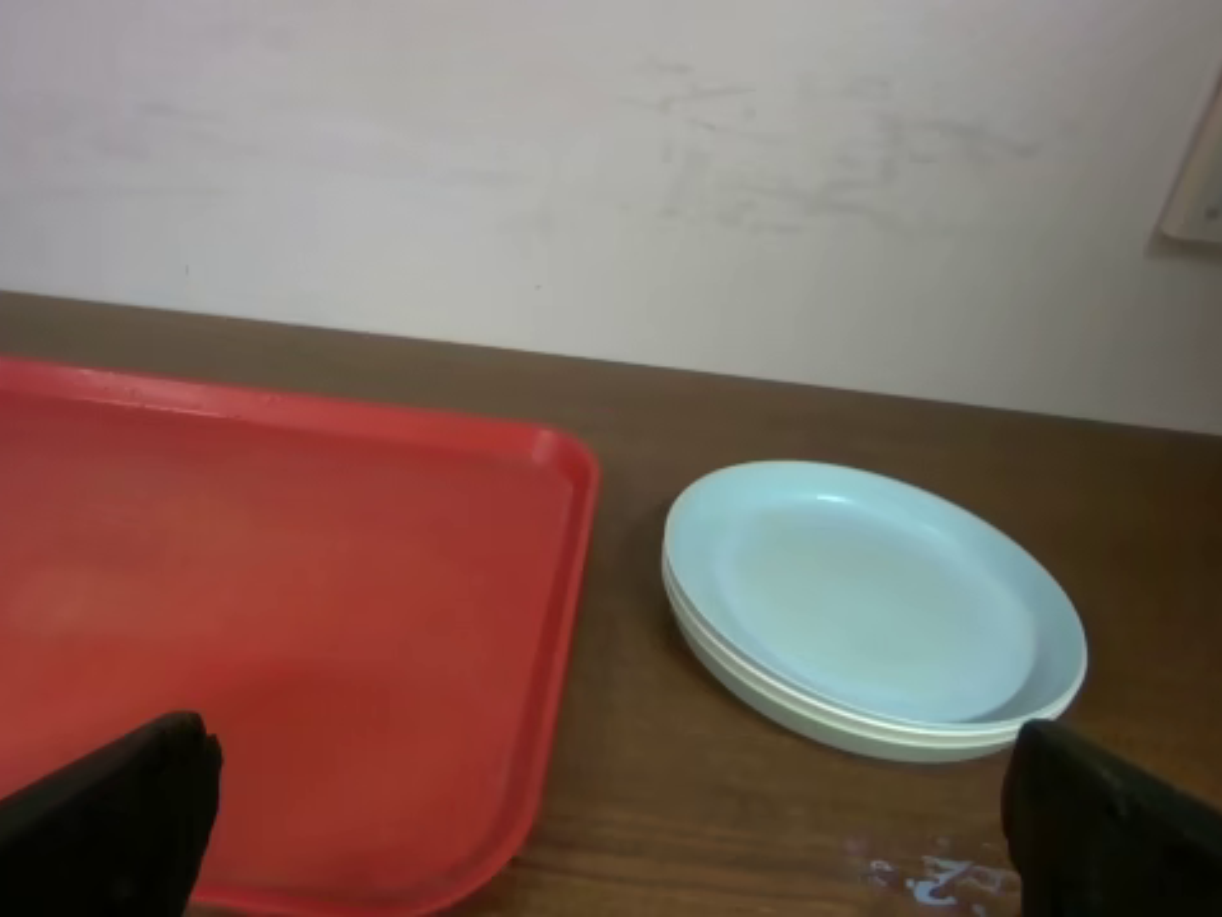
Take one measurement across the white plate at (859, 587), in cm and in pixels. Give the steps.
Real span ≈ 18.8 cm
Edge pixels: (667, 520), (1082, 675)
Apparent span = √((1082 - 667)² + (675 - 520)²) = 443 px
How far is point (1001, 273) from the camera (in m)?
0.58
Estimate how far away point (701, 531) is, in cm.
40.9
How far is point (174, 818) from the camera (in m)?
0.09
